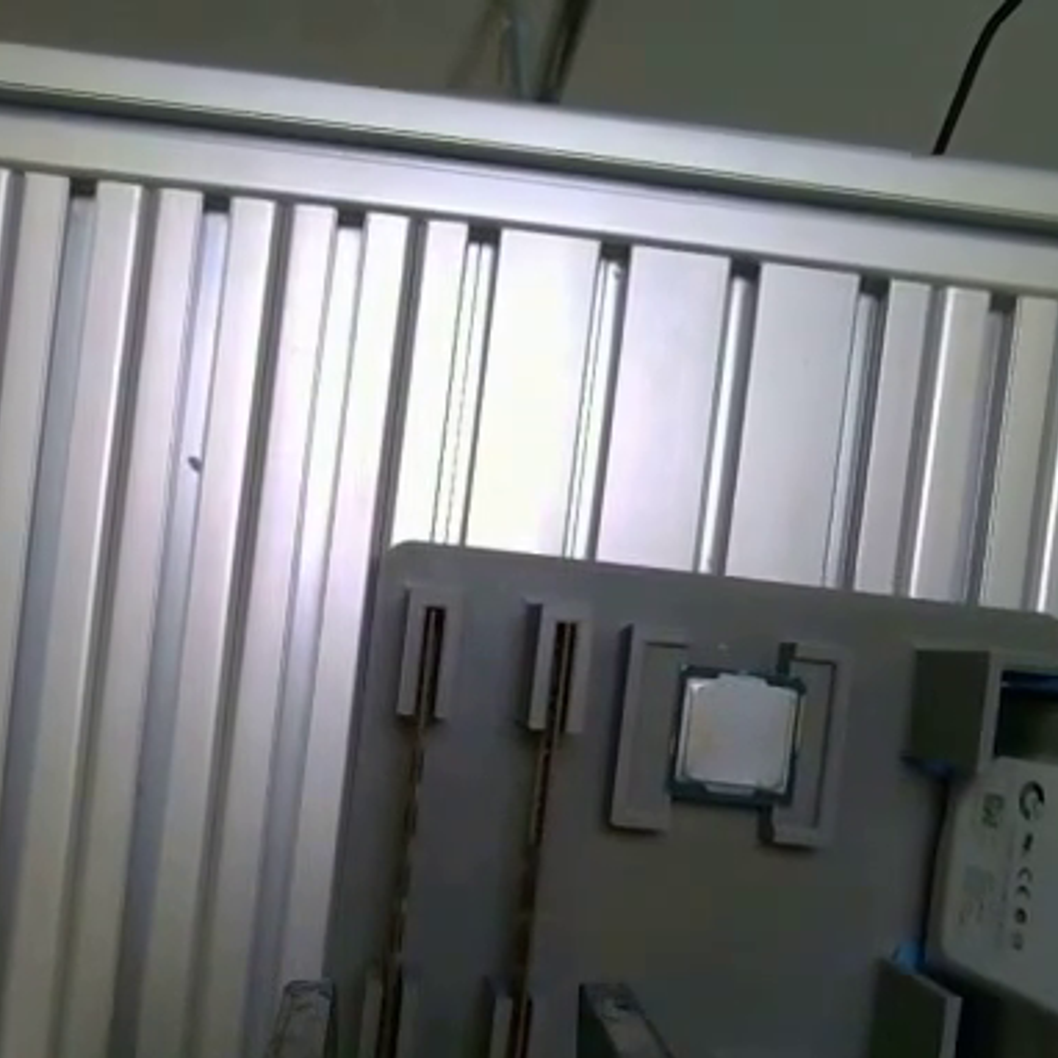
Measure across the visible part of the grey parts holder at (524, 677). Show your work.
Real size ≈ 17.1 cm
Opposite edges: (341, 872), (913, 939)
Apparent size = √((913 − 341)² + (939 − 872)²) = 576 px
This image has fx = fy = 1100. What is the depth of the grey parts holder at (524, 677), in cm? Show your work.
Depth = focal length × real size / apparent size = 1100 × 17.1 / 576 = 32.7 cm
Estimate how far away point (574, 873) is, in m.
0.320
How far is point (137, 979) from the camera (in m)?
0.325
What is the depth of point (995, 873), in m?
0.289
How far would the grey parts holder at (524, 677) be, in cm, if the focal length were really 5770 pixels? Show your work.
Depth = focal length × real size / apparent size = 5770 × 17.1 / 576 = 171.3 cm
